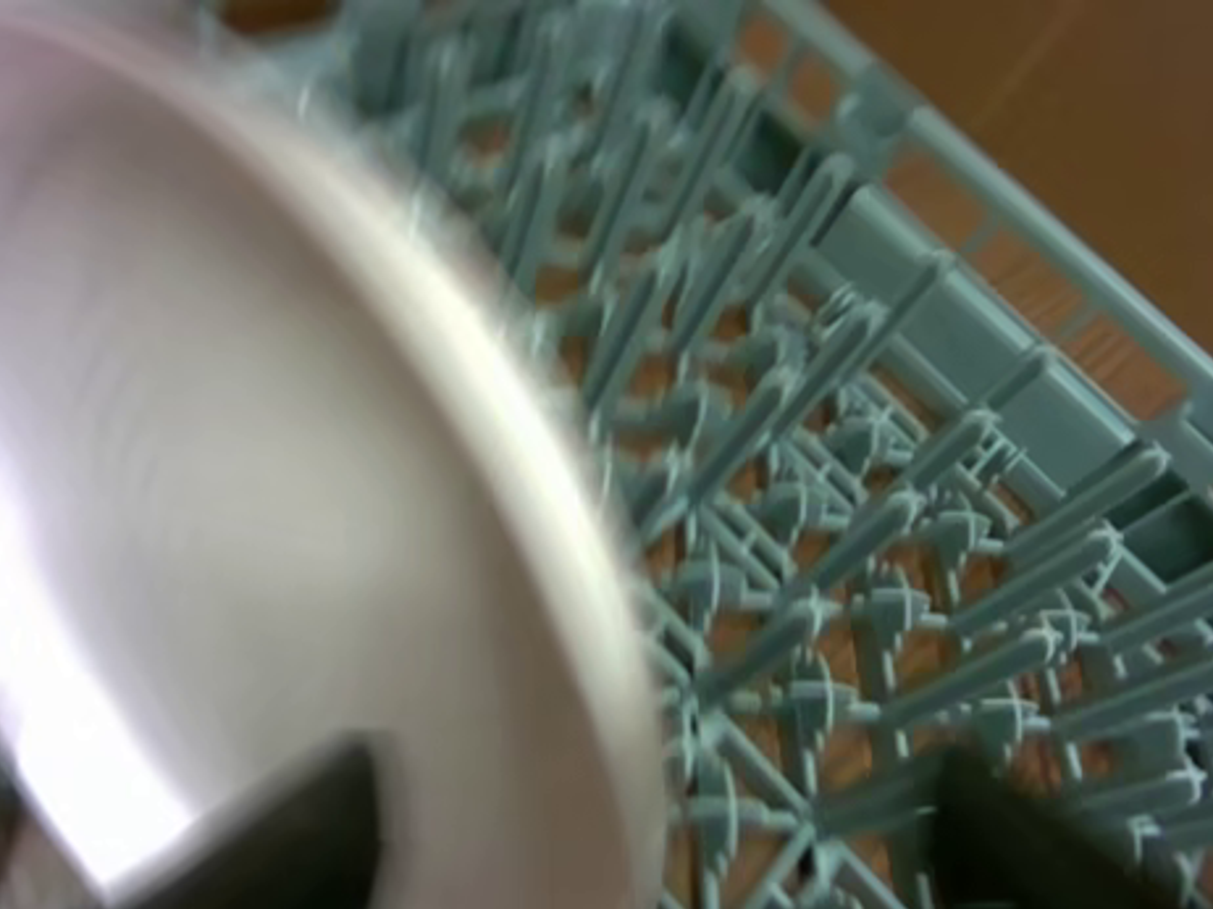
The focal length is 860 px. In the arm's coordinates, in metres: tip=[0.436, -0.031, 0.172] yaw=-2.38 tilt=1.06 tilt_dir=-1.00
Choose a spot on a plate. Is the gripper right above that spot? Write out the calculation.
Plate: at (137, 424)
Where the gripper would land: (642, 788)
Offset right in the image: about -0.076 m
Offset up in the image: about 0.059 m
Image right, in the arm's axes = (cos(yaw), sin(yaw)) = (cos(-2.38), sin(-2.38)) = (-0.724, -0.690)
Image up, in the arm's axes = (-sin(yaw), cos(yaw)) = (0.690, -0.724)
Move = offset right * image right + offset up * image up = -0.076 * (-0.724, -0.690) + 0.059 * (0.690, -0.724) = (0.096, 0.010) m
Goal = tip + move = (0.436, -0.031) + (0.096, 0.010) = (0.532, -0.021) m
Distance to move = sqrt(0.096^2 + 0.010^2) = 0.097 m
Lined up (within 0.02 m)? 0.097 >= 0.02, so no
